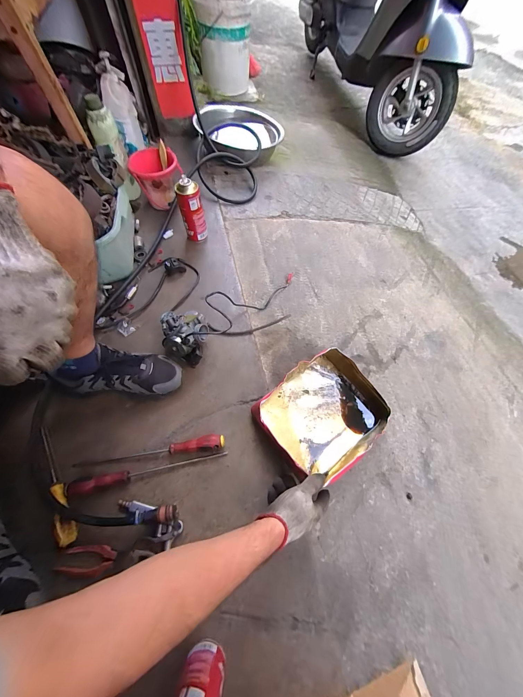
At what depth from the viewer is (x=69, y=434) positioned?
23.42 inches

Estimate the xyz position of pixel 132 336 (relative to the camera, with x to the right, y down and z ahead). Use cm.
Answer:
(-34.5, -3.1, 70.3)

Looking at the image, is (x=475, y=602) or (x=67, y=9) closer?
(x=475, y=602)

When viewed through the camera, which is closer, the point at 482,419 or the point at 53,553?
the point at 53,553

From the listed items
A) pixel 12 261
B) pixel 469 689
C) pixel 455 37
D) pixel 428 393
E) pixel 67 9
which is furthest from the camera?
pixel 455 37

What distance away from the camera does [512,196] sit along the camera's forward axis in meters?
1.485

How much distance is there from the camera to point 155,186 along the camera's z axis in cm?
85.0

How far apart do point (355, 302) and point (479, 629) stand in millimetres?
777

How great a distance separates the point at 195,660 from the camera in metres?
0.385

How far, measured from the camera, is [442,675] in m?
0.445

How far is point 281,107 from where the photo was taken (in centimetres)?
177.7

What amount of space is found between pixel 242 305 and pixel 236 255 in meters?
0.232

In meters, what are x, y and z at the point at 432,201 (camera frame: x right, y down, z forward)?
(0.956, -0.821, 1.437)

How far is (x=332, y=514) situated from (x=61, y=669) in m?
0.459

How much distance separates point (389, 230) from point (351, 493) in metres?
1.072

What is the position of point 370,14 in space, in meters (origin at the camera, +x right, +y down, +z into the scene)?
(0.671, -2.045, 1.582)

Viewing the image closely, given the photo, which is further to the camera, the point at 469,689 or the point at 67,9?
the point at 67,9

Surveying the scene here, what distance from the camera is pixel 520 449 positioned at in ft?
2.290

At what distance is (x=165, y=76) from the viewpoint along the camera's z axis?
3.322ft

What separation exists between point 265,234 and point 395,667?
3.563 feet

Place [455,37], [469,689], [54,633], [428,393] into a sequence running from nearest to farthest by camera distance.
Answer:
1. [54,633]
2. [469,689]
3. [428,393]
4. [455,37]

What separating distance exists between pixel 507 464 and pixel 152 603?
0.847 metres

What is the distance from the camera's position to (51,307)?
0.659 feet
